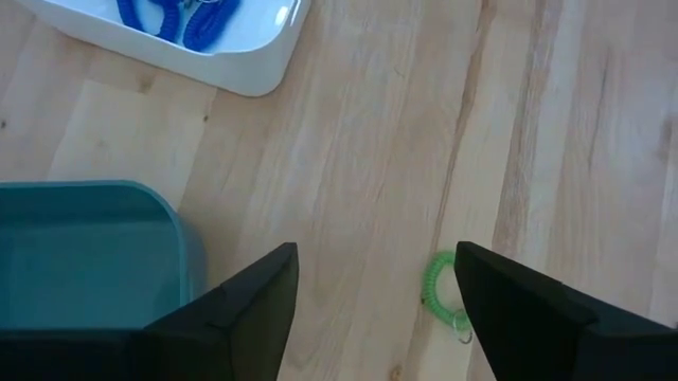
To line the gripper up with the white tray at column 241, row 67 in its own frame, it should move 7.0 centimeters to the left and 5.7 centimeters up.
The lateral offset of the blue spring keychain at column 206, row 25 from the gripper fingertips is 11.0 centimeters to the left.
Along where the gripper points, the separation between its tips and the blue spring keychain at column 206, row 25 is 17.8 centimeters.
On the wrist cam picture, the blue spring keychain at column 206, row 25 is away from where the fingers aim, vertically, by 8.6 centimeters up.
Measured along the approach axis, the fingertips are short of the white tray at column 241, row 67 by 11.8 centimeters.
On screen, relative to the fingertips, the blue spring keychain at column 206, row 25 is higher.
